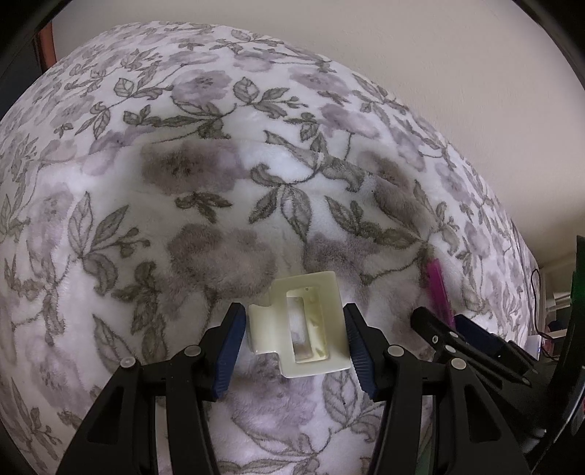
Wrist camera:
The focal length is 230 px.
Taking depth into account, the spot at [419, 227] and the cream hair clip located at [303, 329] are 14 cm apart.
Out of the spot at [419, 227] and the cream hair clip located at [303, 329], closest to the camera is the cream hair clip located at [303, 329].
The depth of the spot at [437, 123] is 25 cm.
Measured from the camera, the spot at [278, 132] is 17 cm away.
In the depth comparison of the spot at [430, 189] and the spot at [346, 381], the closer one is the spot at [346, 381].
